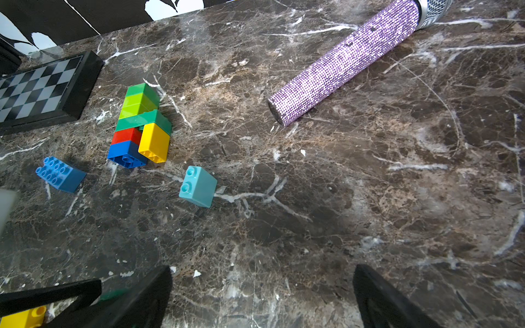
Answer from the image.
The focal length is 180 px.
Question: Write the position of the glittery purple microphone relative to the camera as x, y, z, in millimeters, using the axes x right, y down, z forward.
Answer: (160, -153, 197)

